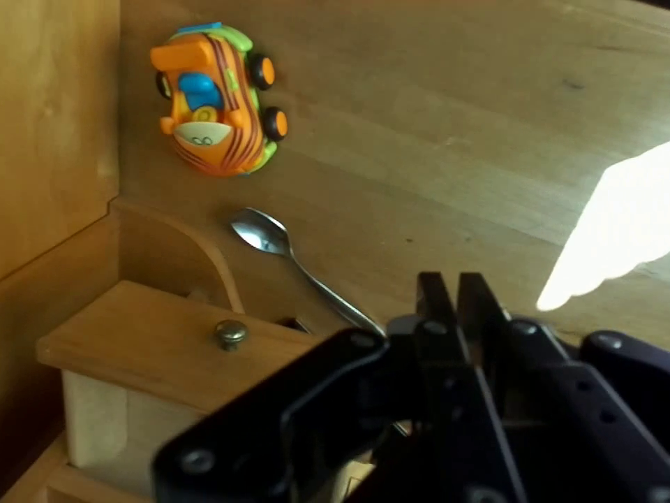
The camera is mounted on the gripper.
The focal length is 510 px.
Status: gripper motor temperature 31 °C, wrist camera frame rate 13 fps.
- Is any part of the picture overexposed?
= Yes, a bright white patch at the right
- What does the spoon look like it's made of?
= Shiny metal
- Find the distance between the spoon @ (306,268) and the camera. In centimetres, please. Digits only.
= 51.7
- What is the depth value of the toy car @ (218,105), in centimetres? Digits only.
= 41.1
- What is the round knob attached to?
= The knob is on the front of the drawer at the lower left.
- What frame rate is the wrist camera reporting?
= 13 fps
